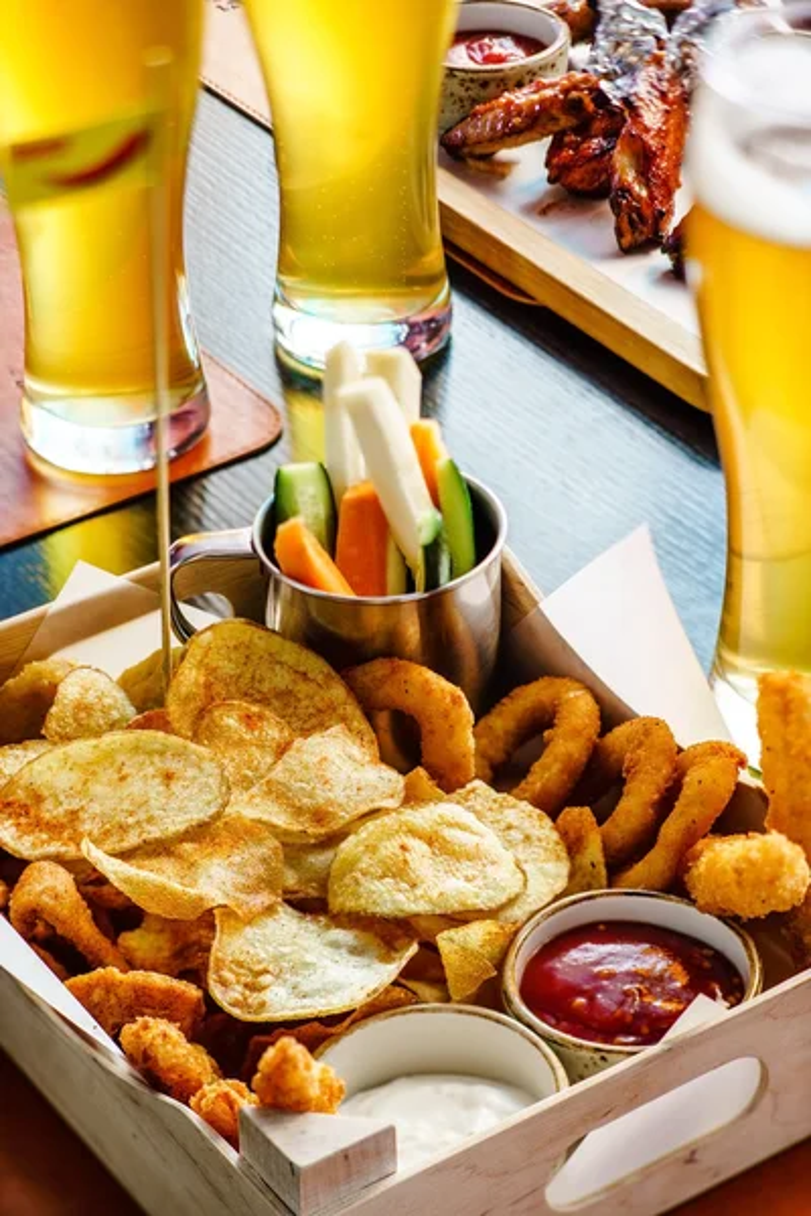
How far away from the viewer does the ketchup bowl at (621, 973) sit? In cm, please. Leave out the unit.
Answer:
83.6
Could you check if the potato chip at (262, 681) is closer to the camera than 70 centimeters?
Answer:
no
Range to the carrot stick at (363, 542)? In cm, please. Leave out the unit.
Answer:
94.7
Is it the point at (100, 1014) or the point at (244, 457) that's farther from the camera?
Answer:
point at (244, 457)
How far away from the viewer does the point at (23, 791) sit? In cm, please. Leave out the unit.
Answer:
87.6
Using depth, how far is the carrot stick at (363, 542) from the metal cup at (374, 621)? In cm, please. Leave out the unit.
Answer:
3.0
